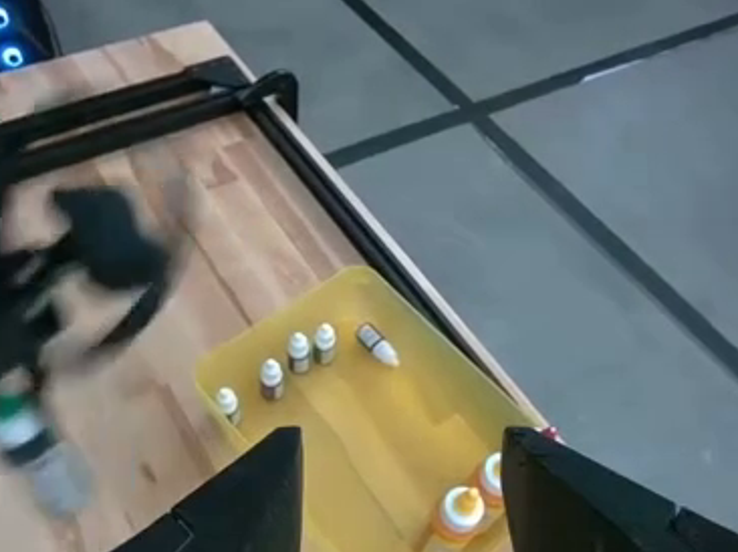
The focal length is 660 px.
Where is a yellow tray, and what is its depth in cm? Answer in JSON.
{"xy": [404, 426], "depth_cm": 57.2}
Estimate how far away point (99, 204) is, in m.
0.32
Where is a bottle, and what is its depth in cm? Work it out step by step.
Position in the image: (41, 454)
Opposite edges: (16, 469), (56, 438)
Size in the image = √((56 − 16)² + (469 − 438)²) = 51 px
True size ≈ 2.7 cm
Depth = focal length × true size ÷ size in the image = 660 × 2.7 ÷ 51 = 34.9 cm
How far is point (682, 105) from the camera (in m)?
2.35
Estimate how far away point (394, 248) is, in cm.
66.6
